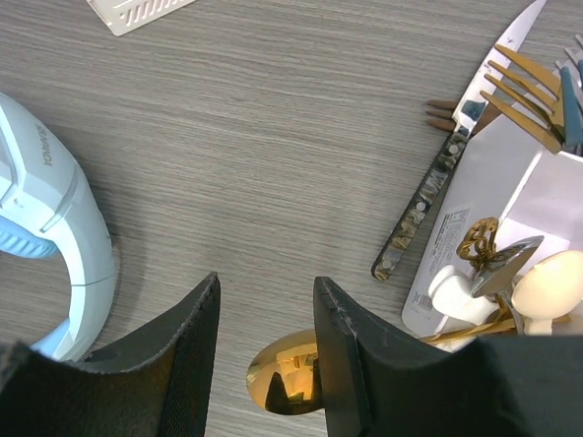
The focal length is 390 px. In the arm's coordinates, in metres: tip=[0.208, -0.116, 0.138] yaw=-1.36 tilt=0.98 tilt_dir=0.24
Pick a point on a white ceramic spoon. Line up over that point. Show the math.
White ceramic spoon: at (554, 285)
Spot straight below the gripper: (279, 282)
Offset right in the picture: about 0.114 m
Offset up in the picture: about -0.001 m
Picture right, in the arm's axes = (cos(yaw), sin(yaw)) = (cos(-1.36), sin(-1.36)) = (0.209, -0.978)
Picture up, in the arm's axes = (-sin(yaw), cos(yaw)) = (0.978, 0.209)
Move = offset right * picture right + offset up * picture up = 0.114 * (0.209, -0.978) + (-0.001) * (0.978, 0.209) = (0.023, -0.112) m
Goal = tip + move = (0.208, -0.116) + (0.023, -0.112) = (0.231, -0.228) m
Length of the move = sqrt(0.023^2 + (-0.112)^2) = 0.114 m
Lined up already (within 0.02 m)? 0.114 >= 0.02, so no
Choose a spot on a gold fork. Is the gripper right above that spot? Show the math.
Gold fork: at (546, 107)
Spot straight below the gripper: (279, 282)
Offset right in the picture: about 0.104 m
Offset up in the picture: about 0.066 m
Picture right, in the arm's axes = (cos(yaw), sin(yaw)) = (cos(-1.36), sin(-1.36)) = (0.209, -0.978)
Picture up, in the arm's axes = (-sin(yaw), cos(yaw)) = (0.978, 0.209)
Move = offset right * picture right + offset up * picture up = 0.104 * (0.209, -0.978) + 0.066 * (0.978, 0.209) = (0.086, -0.088) m
Goal = tip + move = (0.208, -0.116) + (0.086, -0.088) = (0.294, -0.204) m
Length of the move = sqrt(0.086^2 + (-0.088)^2) = 0.123 m
Lined up (within 0.02 m)? 0.123 >= 0.02, so no
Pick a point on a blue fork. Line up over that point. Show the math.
Blue fork: at (578, 133)
Spot straight below the gripper: (279, 282)
Offset right in the picture: about 0.119 m
Offset up in the picture: about 0.057 m
Picture right, in the arm's axes = (cos(yaw), sin(yaw)) = (cos(-1.36), sin(-1.36)) = (0.209, -0.978)
Picture up, in the arm's axes = (-sin(yaw), cos(yaw)) = (0.978, 0.209)
Move = offset right * picture right + offset up * picture up = 0.119 * (0.209, -0.978) + 0.057 * (0.978, 0.209) = (0.081, -0.104) m
Goal = tip + move = (0.208, -0.116) + (0.081, -0.104) = (0.289, -0.220) m
Length of the move = sqrt(0.081^2 + (-0.104)^2) = 0.132 m
Lined up already (within 0.02 m)? 0.132 >= 0.02, so no
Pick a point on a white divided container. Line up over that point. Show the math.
White divided container: at (508, 179)
Spot straight below the gripper: (279, 282)
Offset right in the picture: about 0.109 m
Offset up in the picture: about 0.047 m
Picture right, in the arm's axes = (cos(yaw), sin(yaw)) = (cos(-1.36), sin(-1.36)) = (0.209, -0.978)
Picture up, in the arm's axes = (-sin(yaw), cos(yaw)) = (0.978, 0.209)
Move = offset right * picture right + offset up * picture up = 0.109 * (0.209, -0.978) + 0.047 * (0.978, 0.209) = (0.069, -0.097) m
Goal = tip + move = (0.208, -0.116) + (0.069, -0.097) = (0.277, -0.213) m
Length of the move = sqrt(0.069^2 + (-0.097)^2) = 0.119 m
Lined up already (within 0.02 m)? 0.119 >= 0.02, so no
